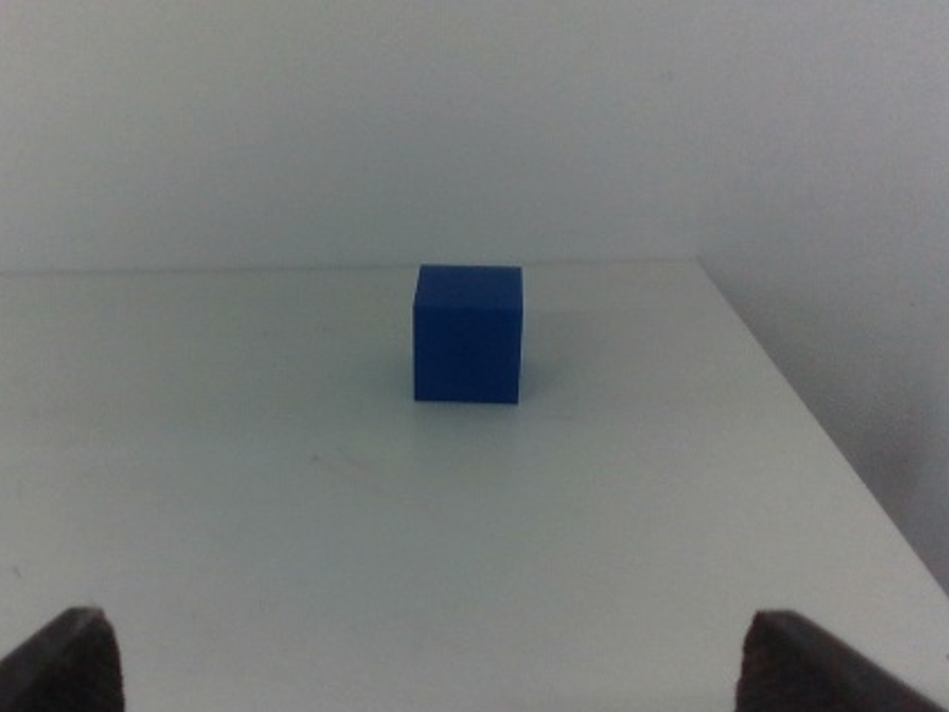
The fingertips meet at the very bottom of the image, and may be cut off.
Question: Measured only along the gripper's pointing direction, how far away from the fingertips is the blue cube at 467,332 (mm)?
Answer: 353 millimetres.

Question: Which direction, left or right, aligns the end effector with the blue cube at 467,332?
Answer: Right.

